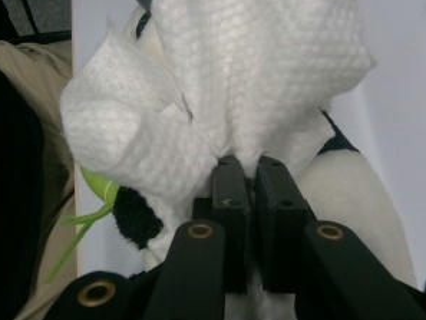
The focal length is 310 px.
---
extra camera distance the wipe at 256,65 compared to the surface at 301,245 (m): 0.034
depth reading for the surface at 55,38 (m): 0.477
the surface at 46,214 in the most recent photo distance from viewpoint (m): 0.341
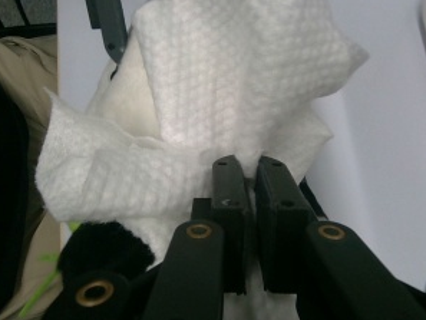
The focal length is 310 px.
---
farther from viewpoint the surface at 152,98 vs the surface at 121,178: surface at 152,98
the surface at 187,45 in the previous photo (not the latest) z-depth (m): 0.108
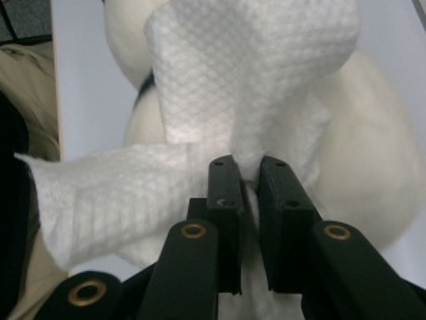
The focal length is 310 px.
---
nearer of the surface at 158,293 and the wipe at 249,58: surface at 158,293
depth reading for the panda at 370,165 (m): 0.121
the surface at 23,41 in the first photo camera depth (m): 0.473
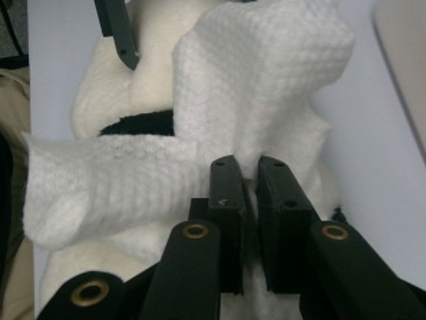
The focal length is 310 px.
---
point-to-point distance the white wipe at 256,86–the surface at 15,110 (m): 0.377
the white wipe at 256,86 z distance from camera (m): 0.092
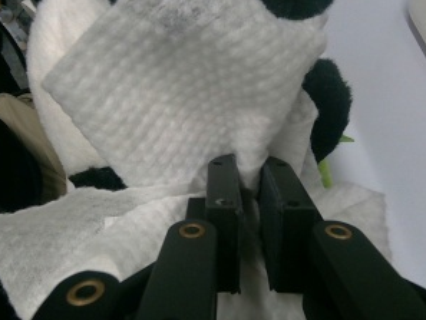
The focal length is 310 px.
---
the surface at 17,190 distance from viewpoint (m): 0.328
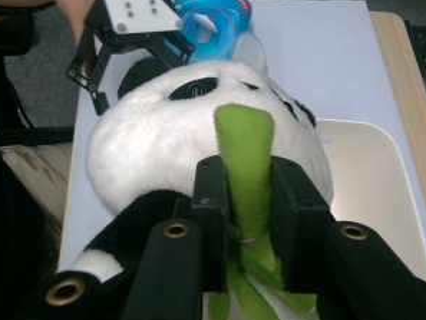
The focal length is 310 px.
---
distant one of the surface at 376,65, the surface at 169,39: surface at 376,65
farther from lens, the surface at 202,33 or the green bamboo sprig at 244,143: surface at 202,33
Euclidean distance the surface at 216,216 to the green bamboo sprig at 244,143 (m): 0.029
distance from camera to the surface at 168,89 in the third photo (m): 0.110
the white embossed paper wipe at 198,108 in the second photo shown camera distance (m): 0.122
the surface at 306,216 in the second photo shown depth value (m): 0.075
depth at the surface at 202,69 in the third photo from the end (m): 0.108
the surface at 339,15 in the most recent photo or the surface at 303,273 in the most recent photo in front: surface at 303,273 in the most recent photo
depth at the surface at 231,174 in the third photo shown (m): 0.092
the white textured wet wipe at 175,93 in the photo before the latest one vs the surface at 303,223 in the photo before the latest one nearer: surface at 303,223 in the photo before the latest one
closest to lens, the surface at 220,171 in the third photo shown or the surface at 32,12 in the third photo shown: surface at 220,171 in the third photo shown
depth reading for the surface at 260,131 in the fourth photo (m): 0.098
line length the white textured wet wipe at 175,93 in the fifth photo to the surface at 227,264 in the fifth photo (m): 0.052
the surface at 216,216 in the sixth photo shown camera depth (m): 0.074
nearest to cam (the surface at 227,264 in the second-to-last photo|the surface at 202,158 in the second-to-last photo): surface at 227,264 in the second-to-last photo
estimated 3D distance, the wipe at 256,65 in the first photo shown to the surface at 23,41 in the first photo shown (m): 0.499
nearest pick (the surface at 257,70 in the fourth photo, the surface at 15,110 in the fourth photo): surface at 257,70 in the fourth photo
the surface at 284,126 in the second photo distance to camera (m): 0.129
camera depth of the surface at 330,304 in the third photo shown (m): 0.060
